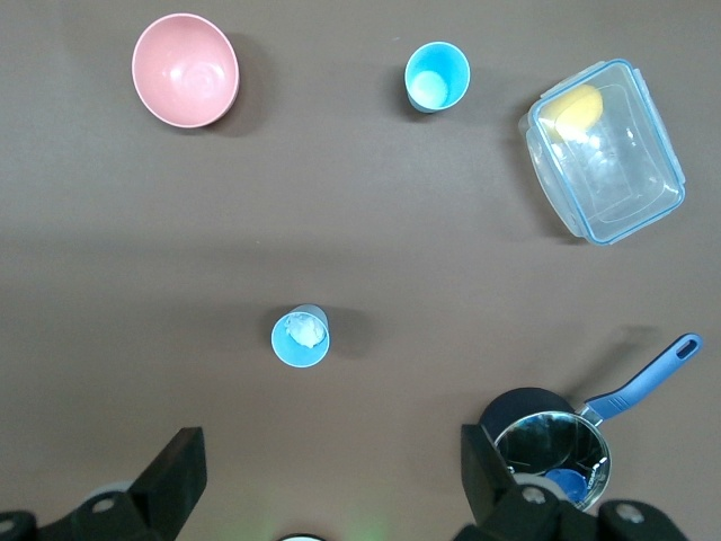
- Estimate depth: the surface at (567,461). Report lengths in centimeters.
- Looks like 60.6 centimeters.
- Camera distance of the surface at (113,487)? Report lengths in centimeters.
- It's 70.4 centimeters away.
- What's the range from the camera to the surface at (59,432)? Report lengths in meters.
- 0.693 meters.
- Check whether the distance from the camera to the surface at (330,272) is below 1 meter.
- Yes.
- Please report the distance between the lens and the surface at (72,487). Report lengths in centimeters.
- Close to 71.1 centimeters.
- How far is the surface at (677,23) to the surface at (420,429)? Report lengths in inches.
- Close to 26.3 inches.
